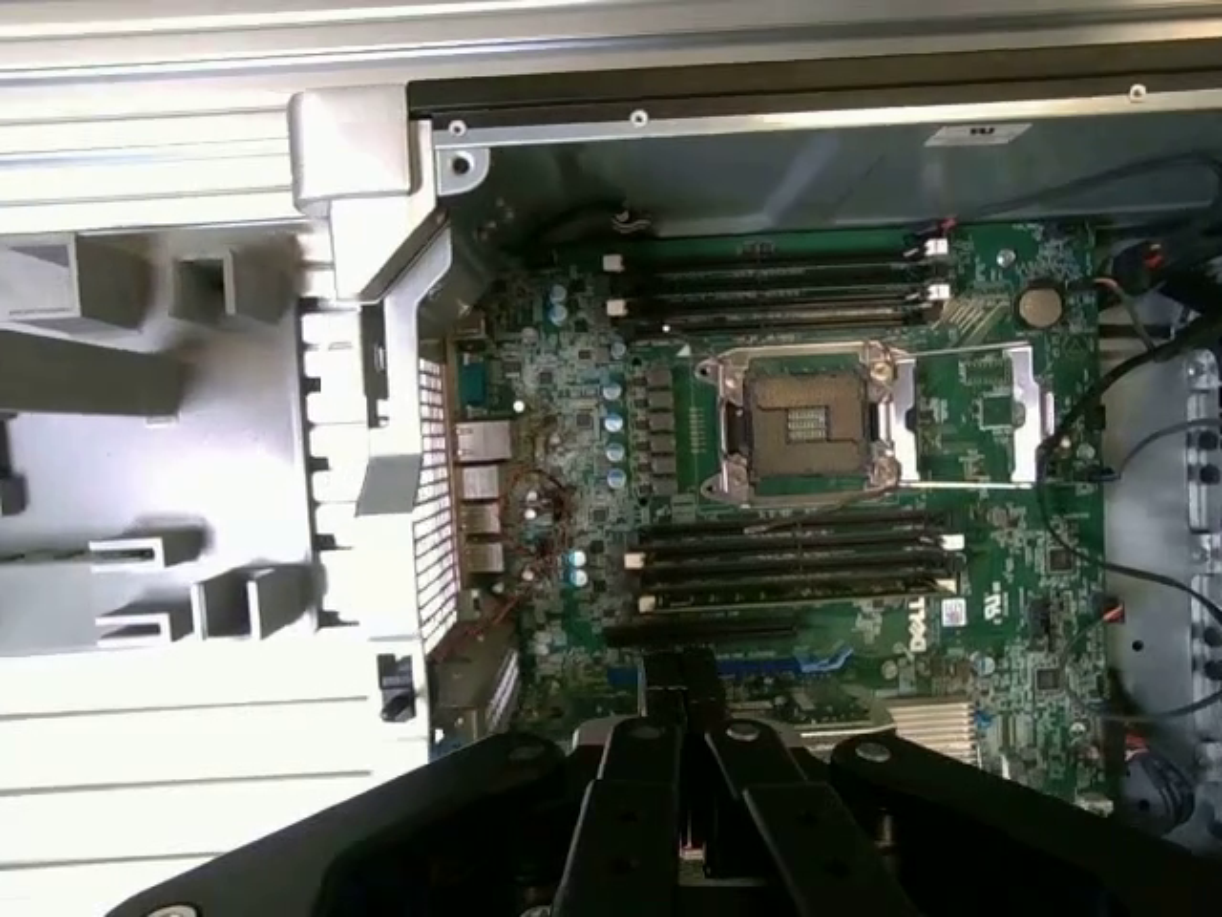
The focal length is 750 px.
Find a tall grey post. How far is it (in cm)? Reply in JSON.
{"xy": [48, 373], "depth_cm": 27.9}
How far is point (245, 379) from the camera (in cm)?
36.8
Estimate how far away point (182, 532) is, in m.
0.366
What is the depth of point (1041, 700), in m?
0.364
